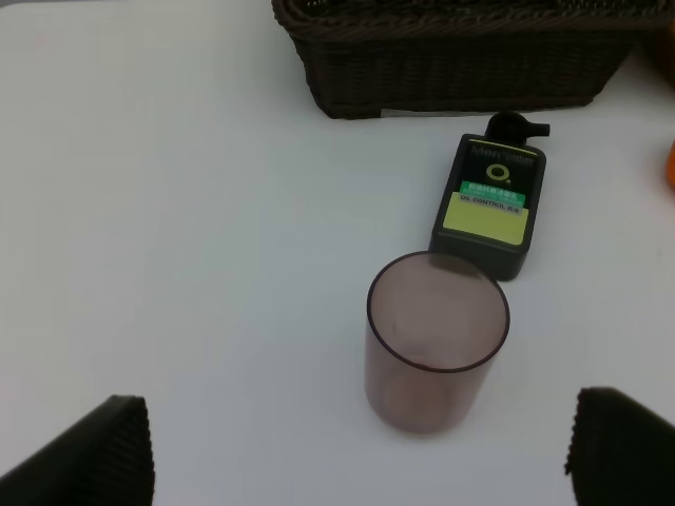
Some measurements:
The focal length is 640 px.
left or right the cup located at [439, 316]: Right
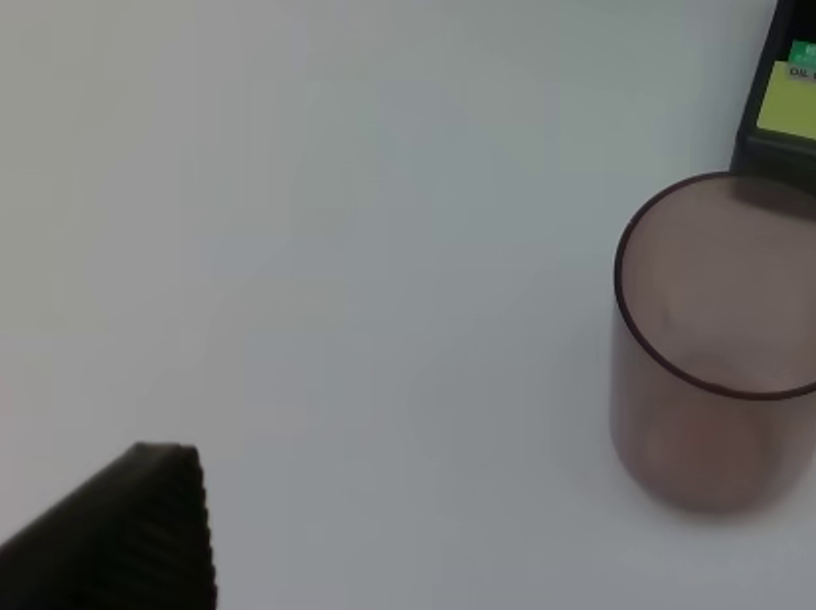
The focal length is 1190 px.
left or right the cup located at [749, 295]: Right
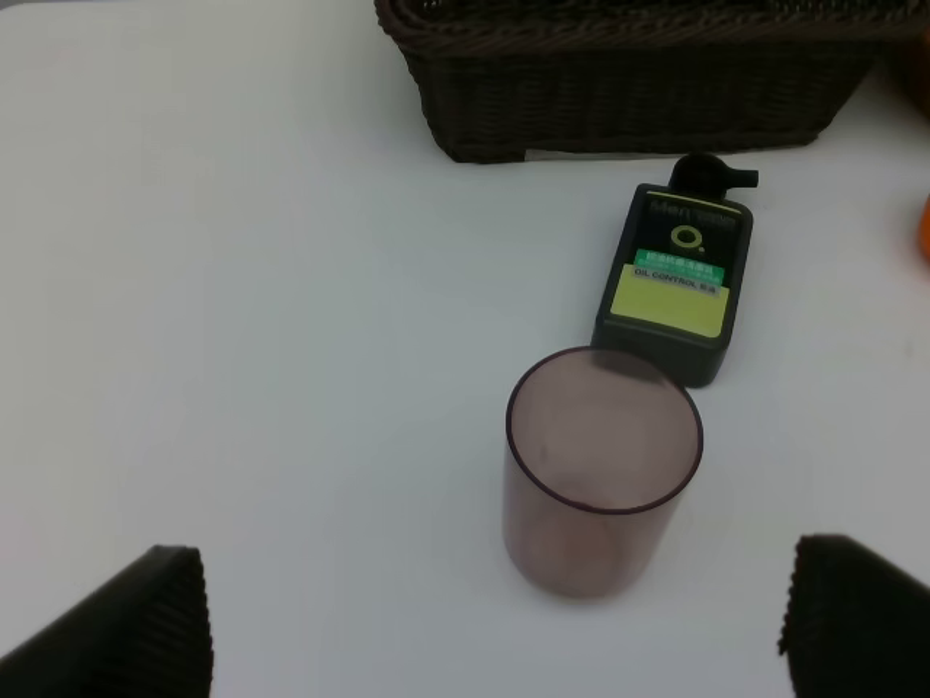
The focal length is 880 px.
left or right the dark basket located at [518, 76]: Right
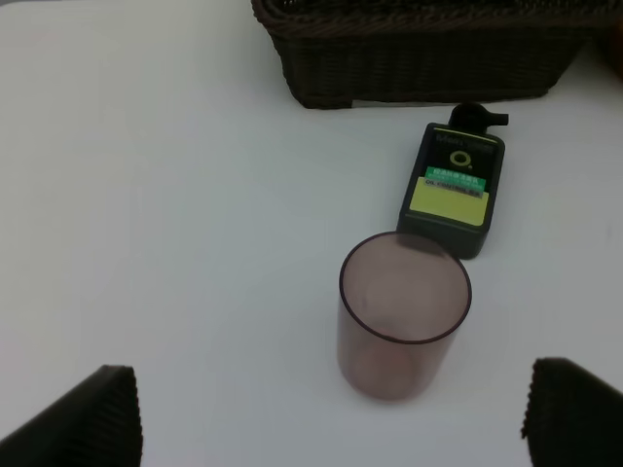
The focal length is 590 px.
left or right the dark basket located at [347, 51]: Right
